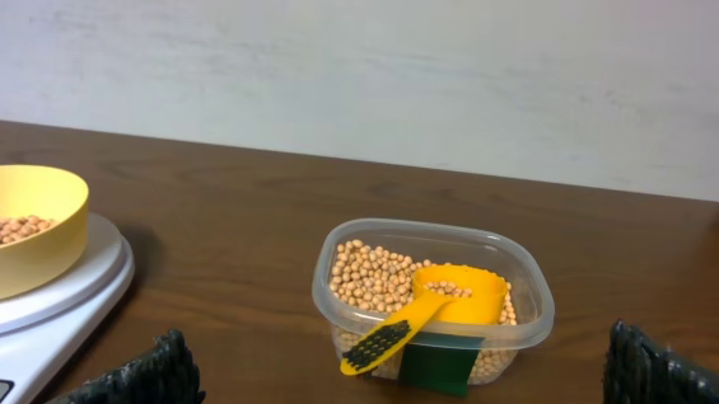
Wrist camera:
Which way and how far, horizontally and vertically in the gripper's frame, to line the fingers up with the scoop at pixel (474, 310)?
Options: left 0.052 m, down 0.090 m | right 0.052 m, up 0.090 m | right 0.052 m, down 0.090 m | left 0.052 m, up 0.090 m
right 0.052 m, down 0.090 m

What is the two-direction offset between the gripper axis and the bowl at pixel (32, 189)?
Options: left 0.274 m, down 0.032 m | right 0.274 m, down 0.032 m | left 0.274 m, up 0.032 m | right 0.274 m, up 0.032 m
left 0.274 m, down 0.032 m

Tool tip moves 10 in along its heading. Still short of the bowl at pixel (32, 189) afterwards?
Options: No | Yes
No

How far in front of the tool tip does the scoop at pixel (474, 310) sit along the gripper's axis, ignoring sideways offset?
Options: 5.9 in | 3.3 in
5.9 in

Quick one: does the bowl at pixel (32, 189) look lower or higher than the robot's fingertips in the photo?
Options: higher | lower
higher

